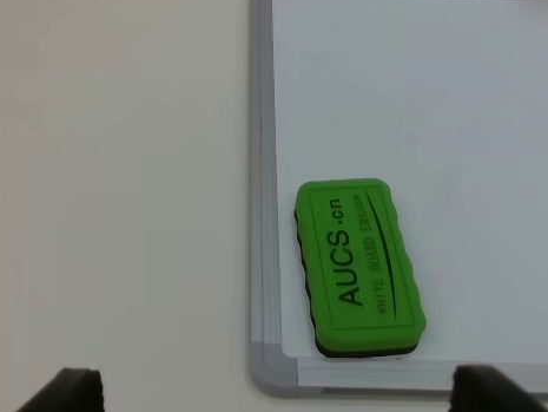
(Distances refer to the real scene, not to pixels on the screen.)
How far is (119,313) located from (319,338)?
0.355ft

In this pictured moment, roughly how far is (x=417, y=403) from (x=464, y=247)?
0.103 metres

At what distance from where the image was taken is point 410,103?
0.490m

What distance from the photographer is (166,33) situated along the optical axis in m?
0.513

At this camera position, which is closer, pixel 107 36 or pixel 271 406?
pixel 271 406

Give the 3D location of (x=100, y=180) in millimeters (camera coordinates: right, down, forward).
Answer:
(-105, -16, 431)

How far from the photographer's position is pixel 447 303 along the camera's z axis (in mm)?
401

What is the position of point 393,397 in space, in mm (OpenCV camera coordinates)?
(60, 97, 367)

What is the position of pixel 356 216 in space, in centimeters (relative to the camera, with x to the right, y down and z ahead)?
(4.6, 0.6, 40.5)

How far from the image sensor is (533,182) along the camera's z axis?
45.7cm

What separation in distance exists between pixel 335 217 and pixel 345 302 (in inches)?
2.16

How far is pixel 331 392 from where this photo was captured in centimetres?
36.4

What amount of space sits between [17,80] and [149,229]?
0.149 meters

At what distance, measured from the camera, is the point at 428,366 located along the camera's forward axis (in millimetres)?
373

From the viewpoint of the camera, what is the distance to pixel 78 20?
0.513 m

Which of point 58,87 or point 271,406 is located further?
point 58,87

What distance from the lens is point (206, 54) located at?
0.502 m

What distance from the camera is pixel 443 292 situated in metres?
0.405

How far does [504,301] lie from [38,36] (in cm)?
35.3

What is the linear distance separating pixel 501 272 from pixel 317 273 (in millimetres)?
112
